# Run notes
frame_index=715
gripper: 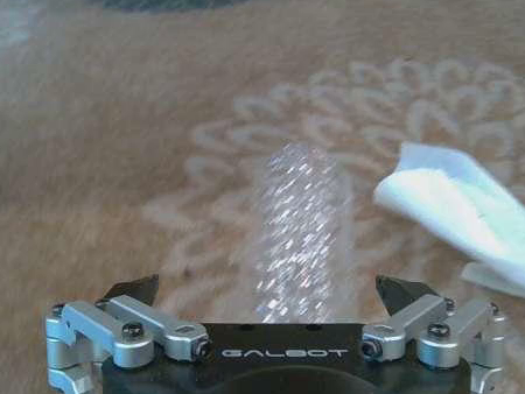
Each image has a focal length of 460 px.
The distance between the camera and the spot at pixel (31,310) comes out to 277 mm.
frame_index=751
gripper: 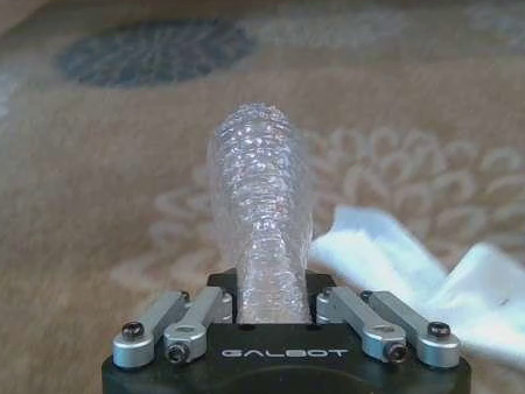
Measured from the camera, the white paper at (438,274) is 350 mm away.
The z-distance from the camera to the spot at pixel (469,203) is 440 mm.
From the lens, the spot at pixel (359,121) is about 576 mm away.
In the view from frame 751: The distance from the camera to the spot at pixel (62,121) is 612 mm.
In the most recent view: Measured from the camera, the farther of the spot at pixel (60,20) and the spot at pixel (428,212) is the spot at pixel (60,20).
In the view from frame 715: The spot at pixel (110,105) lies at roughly 449 mm from the camera.
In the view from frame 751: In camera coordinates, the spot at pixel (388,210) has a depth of 436 mm.
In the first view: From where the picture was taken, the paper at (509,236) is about 278 mm away.
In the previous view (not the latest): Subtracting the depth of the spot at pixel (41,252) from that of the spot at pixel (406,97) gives 126 mm.
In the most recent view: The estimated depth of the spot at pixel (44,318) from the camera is 348 mm.
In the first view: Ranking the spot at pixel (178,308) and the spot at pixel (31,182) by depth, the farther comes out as the spot at pixel (31,182).
